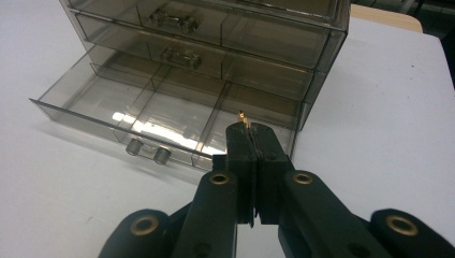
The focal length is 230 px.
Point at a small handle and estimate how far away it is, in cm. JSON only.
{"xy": [160, 17], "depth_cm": 17.2}
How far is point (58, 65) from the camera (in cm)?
26.9
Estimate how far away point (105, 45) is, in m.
0.228
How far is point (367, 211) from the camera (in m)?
0.180
